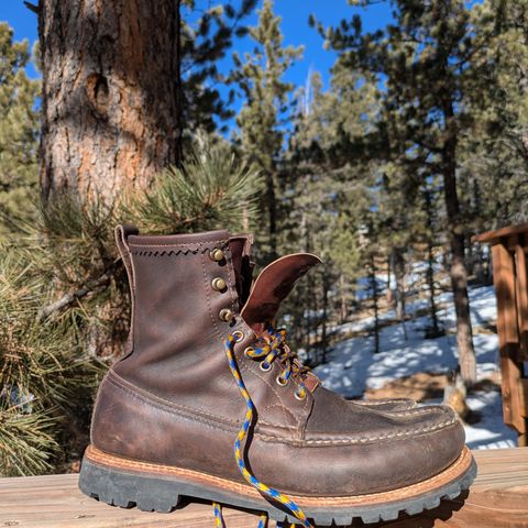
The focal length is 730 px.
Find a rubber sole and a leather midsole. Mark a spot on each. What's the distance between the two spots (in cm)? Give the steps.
Rubber sole: pixel (238, 495), depth ≈ 54.7 cm
Leather midsole: pixel (299, 498), depth ≈ 53.7 cm
Gap in the image plane ≈ 4.6 cm
Depth gap = 54.7 - 53.7 = 1.0 cm
Total distance = sqrt(gap in the image plane^2 + depth gap^2) = sqrt(4.6^2 + 1.0^2) = 4.7 cm
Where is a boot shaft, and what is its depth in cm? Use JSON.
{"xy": [182, 315], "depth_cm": 57.9}
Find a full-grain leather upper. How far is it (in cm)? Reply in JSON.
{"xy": [211, 406], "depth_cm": 56.7}
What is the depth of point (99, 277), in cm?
82.6
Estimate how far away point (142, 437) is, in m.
0.57
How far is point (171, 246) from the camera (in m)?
0.58
